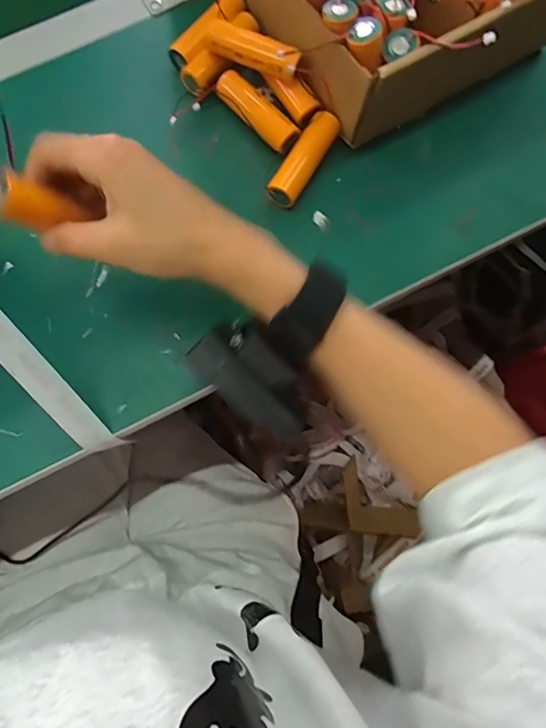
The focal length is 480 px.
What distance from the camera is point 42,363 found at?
0.267 metres

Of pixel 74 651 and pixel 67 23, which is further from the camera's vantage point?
pixel 67 23

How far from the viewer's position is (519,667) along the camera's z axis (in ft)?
0.555

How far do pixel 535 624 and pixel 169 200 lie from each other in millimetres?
222

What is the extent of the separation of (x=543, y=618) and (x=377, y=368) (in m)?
0.118

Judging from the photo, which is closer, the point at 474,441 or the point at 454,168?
the point at 474,441

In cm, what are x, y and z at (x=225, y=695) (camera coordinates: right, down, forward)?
(-2.0, 12.7, 19.4)

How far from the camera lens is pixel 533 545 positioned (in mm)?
218

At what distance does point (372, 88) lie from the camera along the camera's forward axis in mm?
291

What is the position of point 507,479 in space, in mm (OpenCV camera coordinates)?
(108, 53, 243)

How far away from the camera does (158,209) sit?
0.221 metres

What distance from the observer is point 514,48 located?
351 millimetres

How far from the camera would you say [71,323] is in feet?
1.022

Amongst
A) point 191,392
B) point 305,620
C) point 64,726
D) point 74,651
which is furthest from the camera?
point 305,620

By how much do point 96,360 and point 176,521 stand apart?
8.55 inches

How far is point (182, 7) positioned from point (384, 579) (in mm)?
441

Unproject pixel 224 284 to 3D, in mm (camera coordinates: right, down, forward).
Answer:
(-26, -41, 237)

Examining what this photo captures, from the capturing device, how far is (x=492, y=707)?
0.547 ft

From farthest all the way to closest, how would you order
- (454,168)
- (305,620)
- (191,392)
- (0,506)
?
(0,506) > (305,620) > (454,168) > (191,392)

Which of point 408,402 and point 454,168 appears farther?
point 454,168

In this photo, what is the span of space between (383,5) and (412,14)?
2.0cm

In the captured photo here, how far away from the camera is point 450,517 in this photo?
0.820 feet

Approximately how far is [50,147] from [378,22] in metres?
0.213
